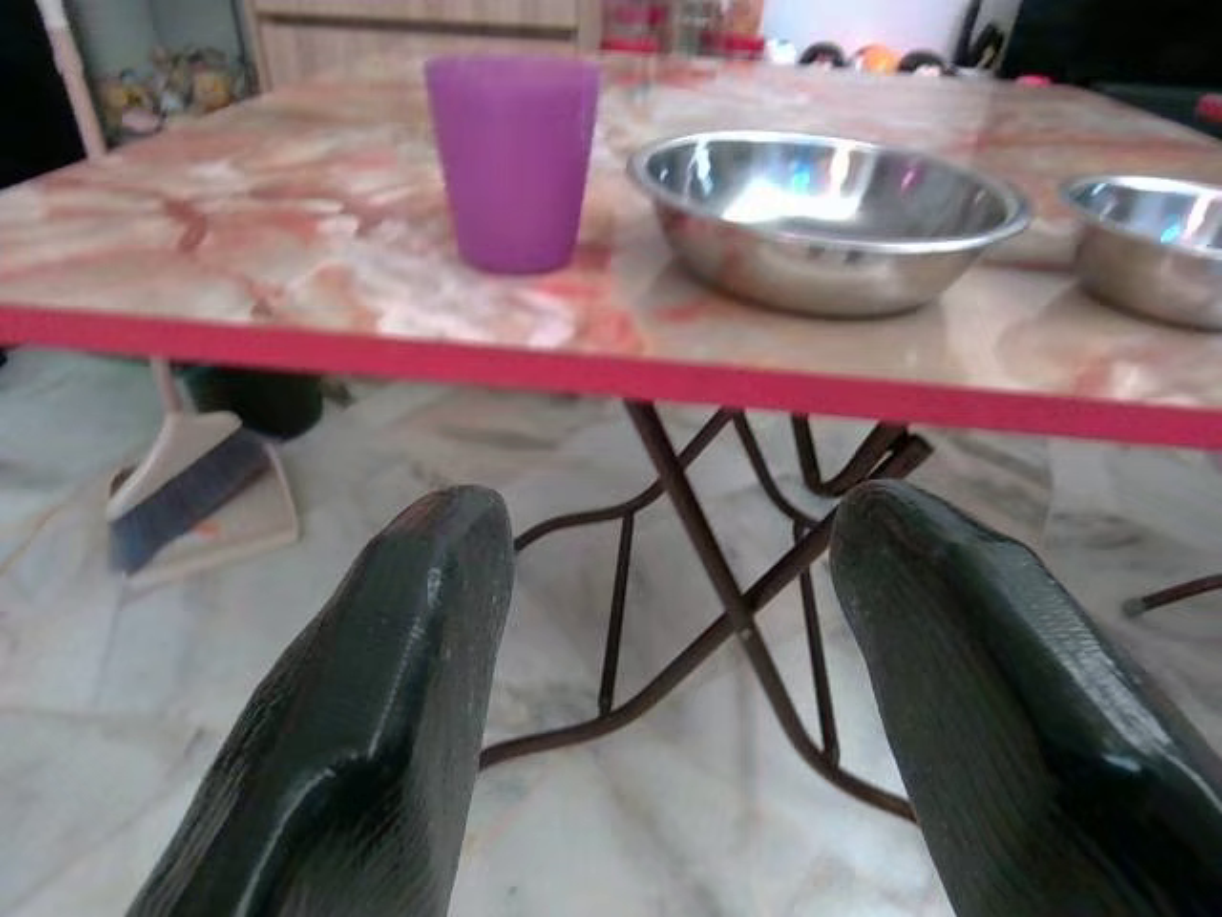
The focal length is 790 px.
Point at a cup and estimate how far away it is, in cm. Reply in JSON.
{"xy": [512, 159], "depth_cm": 30.4}
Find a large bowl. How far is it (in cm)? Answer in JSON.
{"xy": [825, 214], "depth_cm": 39.1}
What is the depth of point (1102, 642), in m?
0.061
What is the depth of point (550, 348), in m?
0.284
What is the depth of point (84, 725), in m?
0.977
